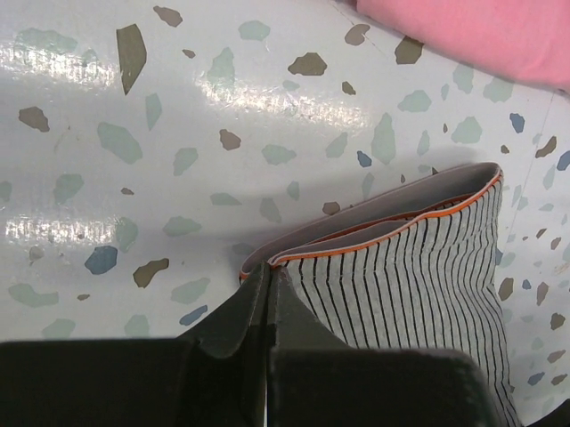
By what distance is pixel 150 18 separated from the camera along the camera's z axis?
0.140 meters

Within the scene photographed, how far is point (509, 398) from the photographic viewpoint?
0.943ft

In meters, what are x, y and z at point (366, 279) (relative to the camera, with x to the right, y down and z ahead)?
(0.044, 0.037, 0.201)

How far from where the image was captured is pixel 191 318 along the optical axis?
183 millimetres

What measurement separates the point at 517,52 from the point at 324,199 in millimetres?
133

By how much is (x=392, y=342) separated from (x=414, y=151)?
4.75 inches

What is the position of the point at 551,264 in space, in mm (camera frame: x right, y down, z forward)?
(201, 37, 264)

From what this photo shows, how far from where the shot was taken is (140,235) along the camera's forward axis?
16.3 cm

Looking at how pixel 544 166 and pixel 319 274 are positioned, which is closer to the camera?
pixel 319 274

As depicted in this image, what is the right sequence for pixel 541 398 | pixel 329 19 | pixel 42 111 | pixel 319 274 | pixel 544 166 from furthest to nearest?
pixel 541 398, pixel 544 166, pixel 319 274, pixel 329 19, pixel 42 111

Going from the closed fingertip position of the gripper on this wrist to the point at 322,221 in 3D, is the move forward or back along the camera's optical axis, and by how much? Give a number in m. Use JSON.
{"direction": "forward", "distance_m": 0.043}

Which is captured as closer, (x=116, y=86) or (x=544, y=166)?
(x=116, y=86)

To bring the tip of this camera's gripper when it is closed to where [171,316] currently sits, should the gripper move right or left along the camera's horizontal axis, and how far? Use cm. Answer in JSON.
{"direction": "left", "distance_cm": 5.4}

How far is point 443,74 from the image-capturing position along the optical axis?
18.9 centimetres

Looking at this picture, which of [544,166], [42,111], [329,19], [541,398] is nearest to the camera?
[42,111]

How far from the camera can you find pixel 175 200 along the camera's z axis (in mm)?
164

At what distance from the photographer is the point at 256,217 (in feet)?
0.586

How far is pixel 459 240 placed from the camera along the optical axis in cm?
21.4

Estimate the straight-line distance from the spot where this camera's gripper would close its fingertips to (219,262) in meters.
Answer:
0.042

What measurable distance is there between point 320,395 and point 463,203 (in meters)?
0.194

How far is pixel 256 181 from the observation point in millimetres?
173

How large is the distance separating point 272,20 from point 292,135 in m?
0.052

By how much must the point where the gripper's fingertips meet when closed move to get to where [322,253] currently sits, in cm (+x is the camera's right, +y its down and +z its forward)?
(2.5, -0.5, 3.3)

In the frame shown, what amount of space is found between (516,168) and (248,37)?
0.613 ft

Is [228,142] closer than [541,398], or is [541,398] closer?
[228,142]

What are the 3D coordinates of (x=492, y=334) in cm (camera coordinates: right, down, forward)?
(15.3, 8.9, 26.0)

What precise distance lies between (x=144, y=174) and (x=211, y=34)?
0.224 ft
